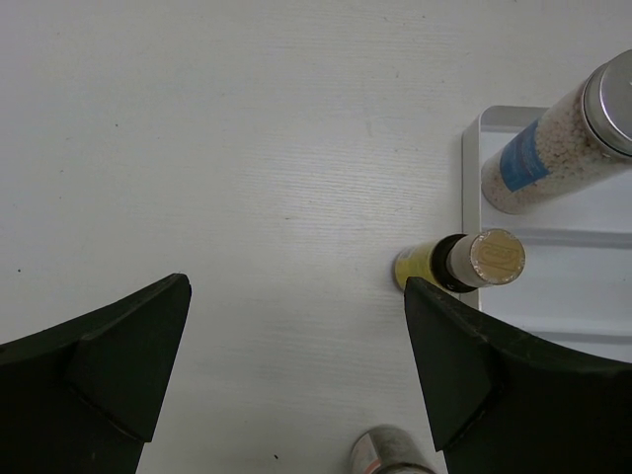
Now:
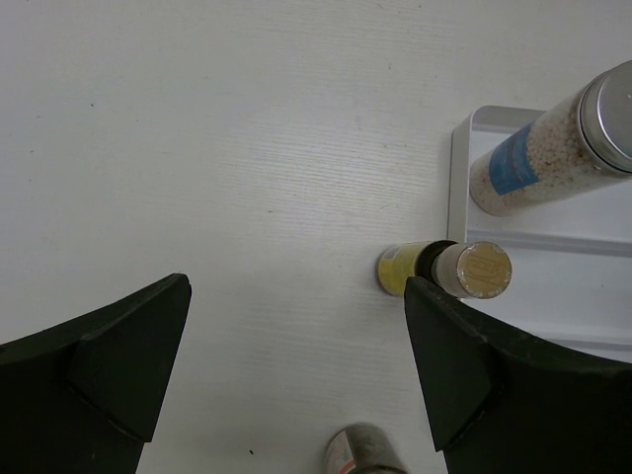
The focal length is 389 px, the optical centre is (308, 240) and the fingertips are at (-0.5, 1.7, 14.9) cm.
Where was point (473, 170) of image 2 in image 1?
[484, 169]
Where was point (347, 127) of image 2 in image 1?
[358, 135]
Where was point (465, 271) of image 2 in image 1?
[479, 258]
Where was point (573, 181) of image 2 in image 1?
[583, 171]
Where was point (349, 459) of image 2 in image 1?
[373, 459]
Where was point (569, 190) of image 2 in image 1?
[580, 180]
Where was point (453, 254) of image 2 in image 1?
[466, 243]
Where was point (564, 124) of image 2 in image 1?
[569, 116]
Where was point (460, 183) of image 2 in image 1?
[472, 183]
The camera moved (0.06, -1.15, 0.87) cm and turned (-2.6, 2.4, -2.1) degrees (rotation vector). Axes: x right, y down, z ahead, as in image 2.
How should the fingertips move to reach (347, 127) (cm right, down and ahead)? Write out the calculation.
Match in image 1: (358, 135)
Lens distortion: small
Corrected for the turn = (358, 135) rotated by (2.6, -2.4, 2.1) degrees = (346, 118)
Parallax in y = 118 - 127 = -9 px, too small to triangulate
Estimated depth: about 34.4 cm
Right of the camera = (x - centre x) * depth / focal length = (347 - 308) * 34.4 / 389 = 3.4 cm
Down from the camera = (y - centre y) * depth / focal length = (127 - 240) * 34.4 / 389 = -10.0 cm
From the fingertips = (right, down, depth) - fingertips = (3.4, -10.0, 34.4) - (-0.5, 1.7, 14.9) = (3.9, -11.7, 19.5) cm
Would closing now pinch that exact spot? no
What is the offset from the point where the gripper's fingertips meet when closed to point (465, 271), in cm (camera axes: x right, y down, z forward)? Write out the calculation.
Match in image 1: (479, 258)
Lens distortion: small
Corrected for the turn = (479, 258) rotated by (2.6, -2.4, 2.1) degrees = (459, 246)
Parallax in y = 246 - 271 = -25 px
Pixels from centre = 246 - 240 = 6 px
Depth = (focal length * move down - pixels from centre * move ahead) / parallax = (389 * (-1.15) - 6 * 0.87) / (-25) = (-447.35 - 5.22) / (-25) = -452.57 / (-25) = 18.1 cm
Right of the camera = (x - centre x) * depth / focal length = (465 - 308) * 18.1 / 389 = 7.3 cm
Down from the camera = (y - centre y) * depth / focal length = (271 - 240) * 18.1 / 389 = 1.4 cm
From the fingertips = (right, down, depth) - fingertips = (7.3, 1.4, 18.1) - (-0.5, 1.7, 14.9) = (7.8, -0.3, 3.2) cm
Would closing now pinch that exact spot? no
